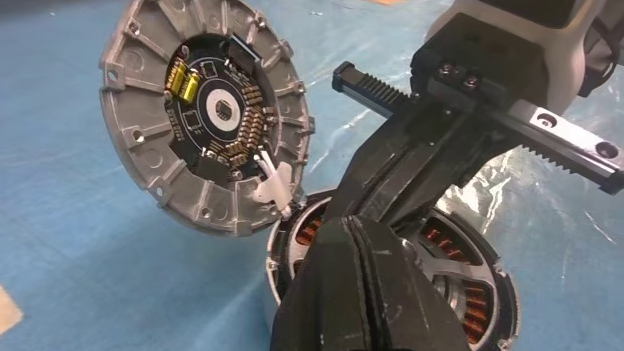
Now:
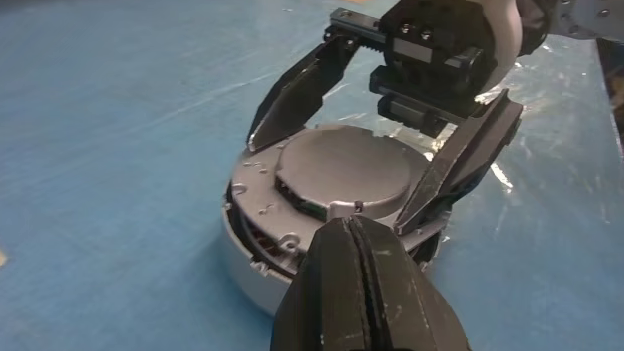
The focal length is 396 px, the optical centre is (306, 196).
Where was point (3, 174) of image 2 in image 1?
[20, 207]
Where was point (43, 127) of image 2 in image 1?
[63, 150]
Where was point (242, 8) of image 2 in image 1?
[269, 11]
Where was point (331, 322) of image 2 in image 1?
on the gripper
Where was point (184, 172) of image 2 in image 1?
hidden
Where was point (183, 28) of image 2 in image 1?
hidden
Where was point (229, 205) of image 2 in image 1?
moved
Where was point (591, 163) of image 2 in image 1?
out of view
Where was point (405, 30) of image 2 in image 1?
moved
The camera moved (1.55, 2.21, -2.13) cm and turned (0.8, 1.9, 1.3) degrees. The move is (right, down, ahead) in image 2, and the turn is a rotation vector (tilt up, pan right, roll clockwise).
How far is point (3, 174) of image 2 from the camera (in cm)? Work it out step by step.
Same point in image 1: (20, 207)
Lens distortion: too large to triangulate
Depth by eye ≈ 19.9 cm
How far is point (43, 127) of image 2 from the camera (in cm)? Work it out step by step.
Same point in image 1: (63, 150)
Lens distortion: small
With the camera's turn undone = (63, 150) rotated by (-0.8, -1.9, -1.3) degrees = (44, 160)
Disparity in y = 160 - 127 = 33 px
Pixels from centre = 160 - 196 = -36 px
Depth = (focal length · move down - pixels from centre · move ahead) / disparity = (396 · 2.21 - (-36) · (-2.13)) / 33 = (875.16 - 76.68) / 33 = 798.48 / 33 = 24.2 cm
